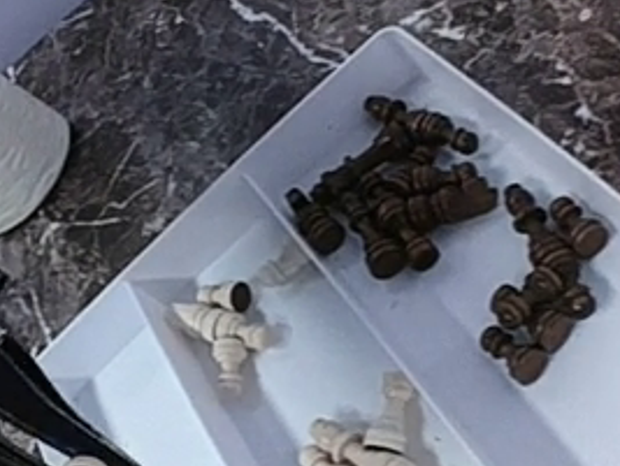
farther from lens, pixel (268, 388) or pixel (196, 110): Pixel (196, 110).
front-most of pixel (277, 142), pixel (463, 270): Pixel (463, 270).
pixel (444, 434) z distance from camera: 301 millimeters.
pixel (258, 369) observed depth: 362 millimeters.
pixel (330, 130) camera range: 398 millimeters.
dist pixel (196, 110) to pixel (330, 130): 119 millimeters.
